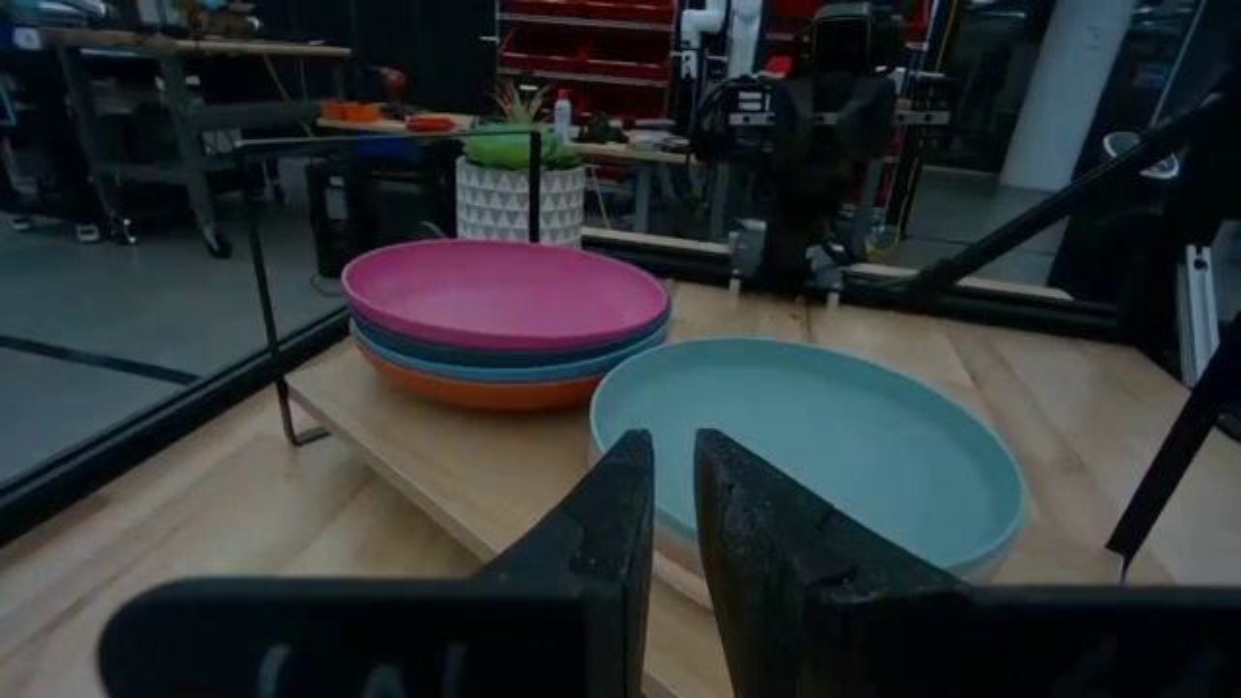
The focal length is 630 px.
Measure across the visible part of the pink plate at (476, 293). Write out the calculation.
True span ≈ 19.7 cm
Opposite edges: (343, 285), (666, 307)
Apparent span = √((666 - 343)² + (307 - 285)²) = 324 px
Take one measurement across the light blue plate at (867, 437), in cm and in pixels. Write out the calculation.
True span ≈ 18.8 cm
Opposite edges: (591, 423), (1020, 477)
Apparent span = √((1020 - 591)² + (477 - 423)²) = 432 px
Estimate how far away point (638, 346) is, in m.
0.367
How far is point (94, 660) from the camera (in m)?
0.252
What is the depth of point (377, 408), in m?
0.360
